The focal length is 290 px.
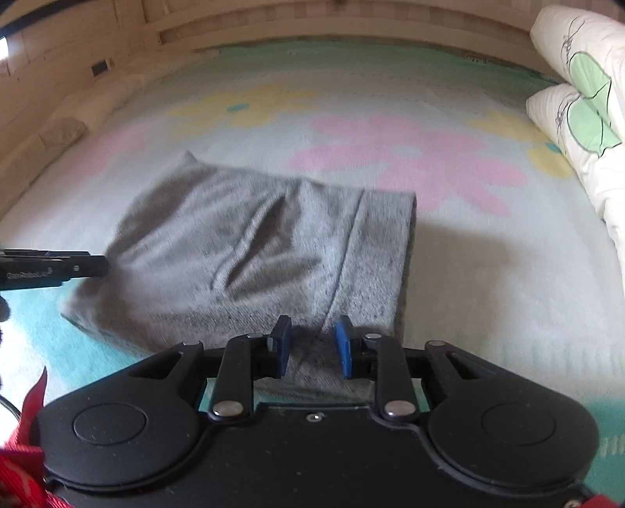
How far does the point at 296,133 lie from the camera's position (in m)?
0.372

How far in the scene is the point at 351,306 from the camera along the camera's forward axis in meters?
0.148

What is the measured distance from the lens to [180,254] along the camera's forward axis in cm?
18.8

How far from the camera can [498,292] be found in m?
0.198

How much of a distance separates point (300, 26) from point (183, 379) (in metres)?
1.071

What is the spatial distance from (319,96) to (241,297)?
428 millimetres

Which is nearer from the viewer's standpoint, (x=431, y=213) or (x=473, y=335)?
(x=473, y=335)

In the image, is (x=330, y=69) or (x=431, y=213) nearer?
(x=431, y=213)

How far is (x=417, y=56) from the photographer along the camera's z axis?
651mm

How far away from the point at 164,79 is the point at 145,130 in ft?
1.434

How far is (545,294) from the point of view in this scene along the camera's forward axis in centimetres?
19.0

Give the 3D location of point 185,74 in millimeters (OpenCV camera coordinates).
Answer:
(-409, -580, 707)

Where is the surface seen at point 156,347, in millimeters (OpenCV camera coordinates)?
(-93, 50, 146)

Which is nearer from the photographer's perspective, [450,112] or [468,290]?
[468,290]

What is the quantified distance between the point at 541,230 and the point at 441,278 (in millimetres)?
142

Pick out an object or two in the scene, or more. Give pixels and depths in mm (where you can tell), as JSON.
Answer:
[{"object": "red strap", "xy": [23, 449]}, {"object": "pants", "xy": [253, 242], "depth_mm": 185}]

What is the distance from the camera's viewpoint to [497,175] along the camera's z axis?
290 mm

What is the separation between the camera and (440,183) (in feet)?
0.931
